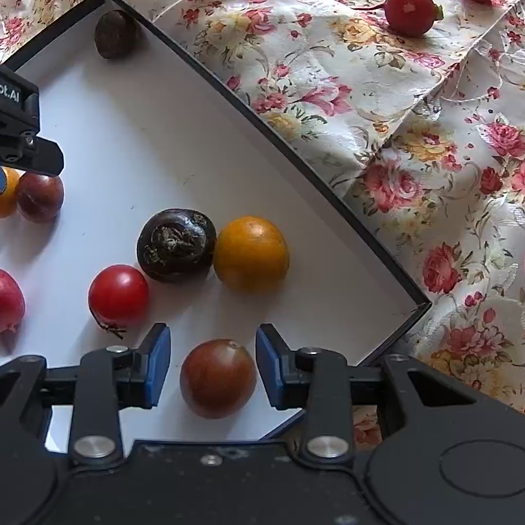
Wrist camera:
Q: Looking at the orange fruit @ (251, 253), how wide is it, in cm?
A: Approximately 3.7 cm
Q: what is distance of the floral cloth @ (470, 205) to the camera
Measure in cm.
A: Approximately 17.5 cm
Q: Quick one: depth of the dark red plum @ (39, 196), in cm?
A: Approximately 23.3 cm
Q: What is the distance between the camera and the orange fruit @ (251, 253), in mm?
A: Approximately 186 mm
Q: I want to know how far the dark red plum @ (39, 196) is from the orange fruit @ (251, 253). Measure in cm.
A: Approximately 14.0 cm
